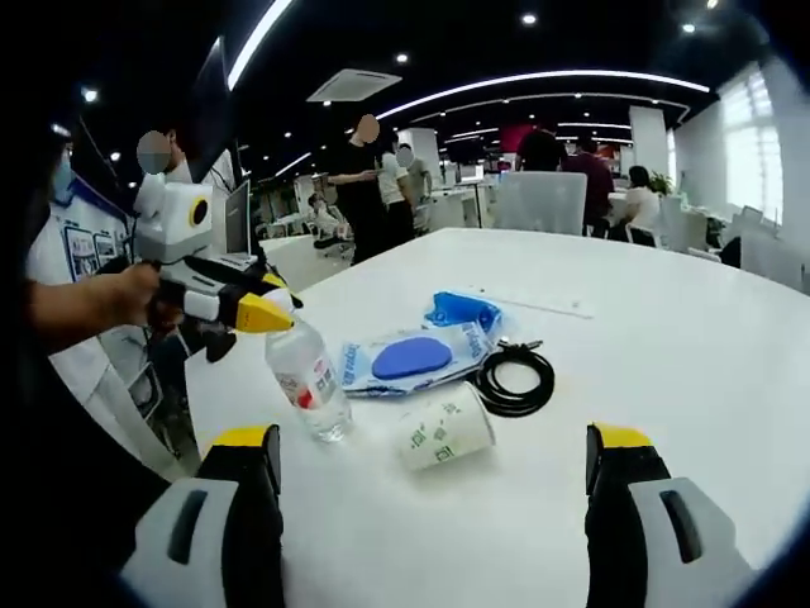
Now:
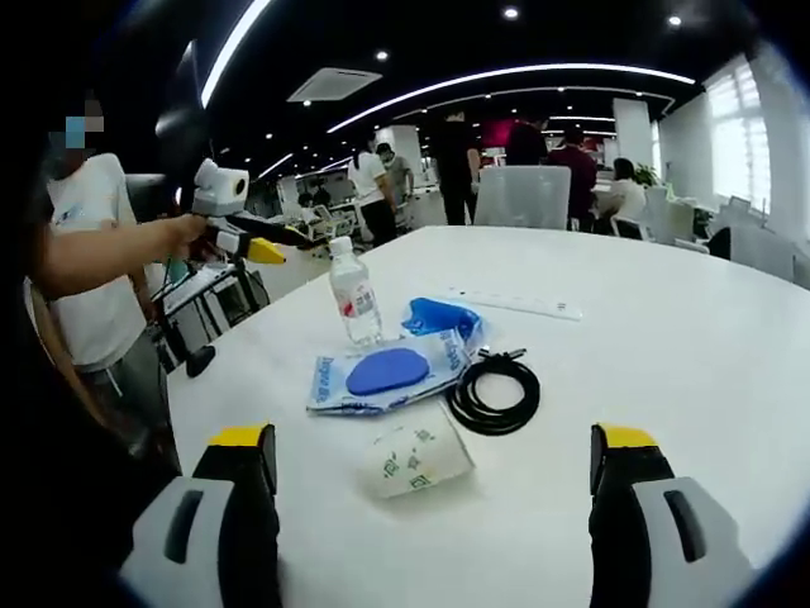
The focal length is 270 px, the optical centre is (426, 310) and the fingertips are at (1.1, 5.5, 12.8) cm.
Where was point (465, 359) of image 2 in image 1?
[487, 348]
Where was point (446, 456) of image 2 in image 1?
[470, 429]
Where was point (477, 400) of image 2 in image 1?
[497, 385]
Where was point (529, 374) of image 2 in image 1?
[545, 363]
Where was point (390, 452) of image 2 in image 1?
[418, 423]
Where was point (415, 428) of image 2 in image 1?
[442, 402]
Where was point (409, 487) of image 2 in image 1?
[433, 458]
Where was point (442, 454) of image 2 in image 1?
[467, 427]
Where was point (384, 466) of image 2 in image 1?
[411, 437]
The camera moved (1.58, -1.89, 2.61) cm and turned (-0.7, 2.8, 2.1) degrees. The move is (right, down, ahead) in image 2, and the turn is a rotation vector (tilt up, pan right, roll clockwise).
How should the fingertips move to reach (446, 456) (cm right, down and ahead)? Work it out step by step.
Match in image 1: (470, 429)
Lens distortion: too large to triangulate
Depth ~ 19.3 cm
Right of the camera ~ 1.6 cm
Down from the camera ~ 11.7 cm
Offset = (right, down, depth) - fingertips = (1.6, 11.7, 19.3) - (1.1, 5.5, 12.8) = (0.5, 6.2, 6.5) cm
Between the fingers? no
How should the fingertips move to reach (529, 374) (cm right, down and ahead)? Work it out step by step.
Match in image 1: (545, 363)
Lens distortion: small
Without the rotation = (545, 363) rotated by (0.7, -2.8, -2.1) degrees = (531, 354)
Shift in y = 354 - 374 = -20 px
Pixels from centre = 354 - 310 = 44 px
Depth = (focal length * move down - pixels from centre * move ahead) / shift = (270 * (-1.89) - 44 * 2.61) / (-20) = (-510.3 - 114.84) / (-20) = -625.14 / (-20) = 31.3 cm
Right of the camera ~ 12.9 cm
Down from the camera ~ 8.0 cm
Offset = (right, down, depth) - fingertips = (12.9, 8.0, 31.3) - (1.1, 5.5, 12.8) = (11.8, 2.5, 18.5) cm
Between the fingers? no
